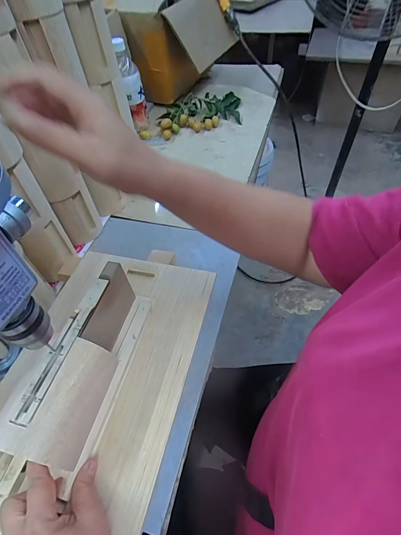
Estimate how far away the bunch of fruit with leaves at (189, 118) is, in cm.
74.7
